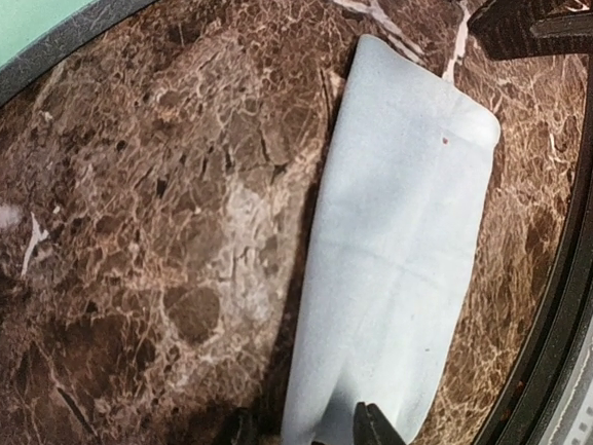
<question>If I'm looking through this camera, how far away is the spot at pixel column 383, row 163?</question>
<answer>10.8 cm.</answer>
<question>What's the range from the camera to the spot at pixel column 424, row 334?</question>
<answer>11.1 cm.</answer>
<question>Camera-to-spot at pixel column 153, row 108 range?</question>
<answer>9.3 cm.</answer>
<question>Estimate the real-world distance between the spot at pixel column 488, row 159 and the spot at pixel column 571, row 440.</question>
<answer>18.3 cm.</answer>
